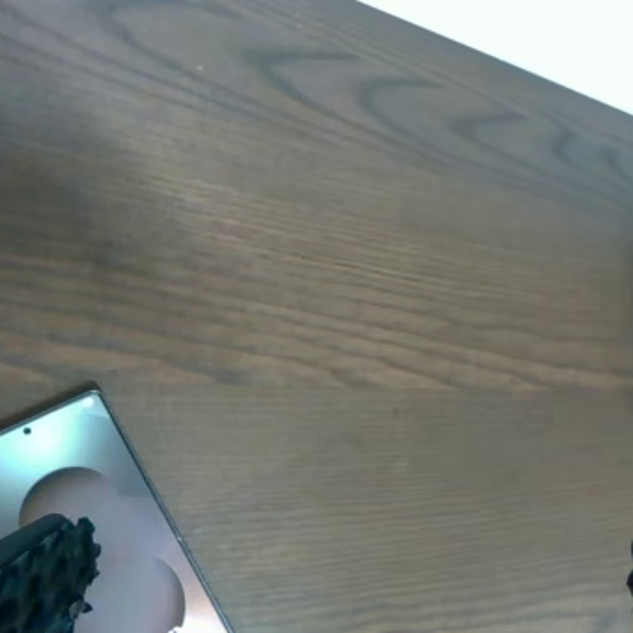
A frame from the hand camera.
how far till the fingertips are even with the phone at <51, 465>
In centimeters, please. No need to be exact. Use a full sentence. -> The remaining forward travel before the fingers are even with the phone at <51, 465> is 16 centimeters.
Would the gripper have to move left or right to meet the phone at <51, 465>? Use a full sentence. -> Relative to the gripper, the phone at <51, 465> is on the left.
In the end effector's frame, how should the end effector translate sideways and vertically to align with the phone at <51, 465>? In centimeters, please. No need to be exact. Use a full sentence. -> The in-plane displacement from the gripper axis to the phone at <51, 465> amounts to 15 centimeters to the left and 11 centimeters down.
